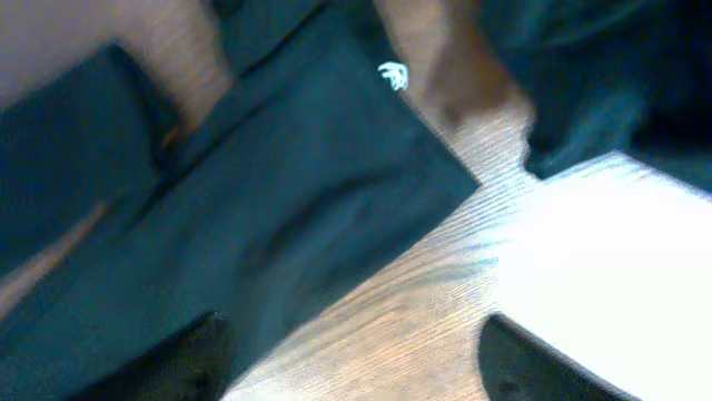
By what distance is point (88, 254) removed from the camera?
22.7 centimetres

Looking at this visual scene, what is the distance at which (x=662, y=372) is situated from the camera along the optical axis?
219 mm

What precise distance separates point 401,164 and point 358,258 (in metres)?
0.059

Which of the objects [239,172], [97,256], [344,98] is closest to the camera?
[344,98]

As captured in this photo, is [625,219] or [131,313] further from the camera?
[131,313]

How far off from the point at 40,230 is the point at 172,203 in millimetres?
90

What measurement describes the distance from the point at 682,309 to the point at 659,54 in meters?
0.162

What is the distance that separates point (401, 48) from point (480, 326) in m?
0.169

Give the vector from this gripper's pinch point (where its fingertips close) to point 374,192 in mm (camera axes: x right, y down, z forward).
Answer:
(12, -39, 108)

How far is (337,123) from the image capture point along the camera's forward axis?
0.626 feet

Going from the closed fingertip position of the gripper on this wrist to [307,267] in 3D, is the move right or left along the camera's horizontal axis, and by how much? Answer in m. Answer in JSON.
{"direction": "left", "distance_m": 0.026}

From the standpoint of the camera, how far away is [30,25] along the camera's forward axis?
7.87 inches

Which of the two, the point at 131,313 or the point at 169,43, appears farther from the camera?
the point at 131,313

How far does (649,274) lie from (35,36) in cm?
37.5

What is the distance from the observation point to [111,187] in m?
0.215

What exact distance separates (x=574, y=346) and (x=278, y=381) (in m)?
0.188

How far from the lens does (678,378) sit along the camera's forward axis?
21.8 cm

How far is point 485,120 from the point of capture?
19.5 centimetres

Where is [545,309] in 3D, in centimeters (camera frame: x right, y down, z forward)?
(11.6, 6.6, 21.5)

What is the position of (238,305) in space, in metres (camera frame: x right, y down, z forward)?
(-0.070, 0.065, 0.222)

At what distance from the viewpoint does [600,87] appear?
0.134 metres

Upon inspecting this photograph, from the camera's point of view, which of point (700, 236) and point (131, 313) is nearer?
point (700, 236)

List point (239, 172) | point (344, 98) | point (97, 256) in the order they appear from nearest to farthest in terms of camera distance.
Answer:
1. point (344, 98)
2. point (239, 172)
3. point (97, 256)

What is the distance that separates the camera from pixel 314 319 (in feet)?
0.743

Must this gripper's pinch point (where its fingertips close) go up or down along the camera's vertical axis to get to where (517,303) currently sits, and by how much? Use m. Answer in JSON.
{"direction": "down", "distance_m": 0.027}

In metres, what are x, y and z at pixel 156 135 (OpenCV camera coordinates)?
(-0.112, -0.037, 0.205)

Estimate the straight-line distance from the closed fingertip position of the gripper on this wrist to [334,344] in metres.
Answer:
0.147
